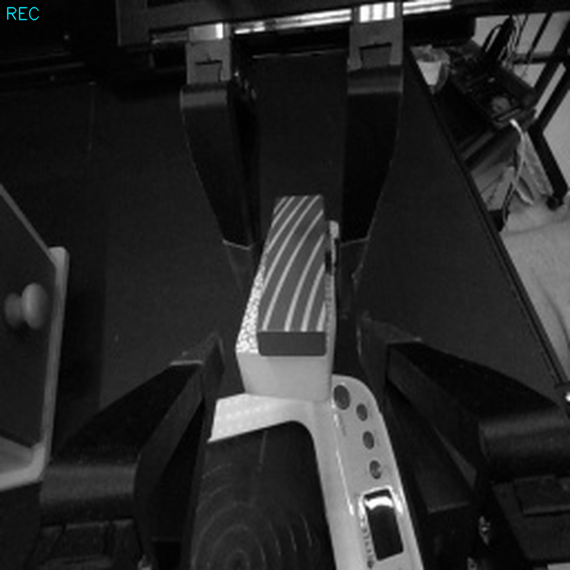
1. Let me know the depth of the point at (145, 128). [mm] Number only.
372
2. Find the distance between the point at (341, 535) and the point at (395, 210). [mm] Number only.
223
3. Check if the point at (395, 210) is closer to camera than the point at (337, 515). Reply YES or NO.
NO
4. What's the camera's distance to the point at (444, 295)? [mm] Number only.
303
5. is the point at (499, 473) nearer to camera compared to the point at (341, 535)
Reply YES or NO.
YES
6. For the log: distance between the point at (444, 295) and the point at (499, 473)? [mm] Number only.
251
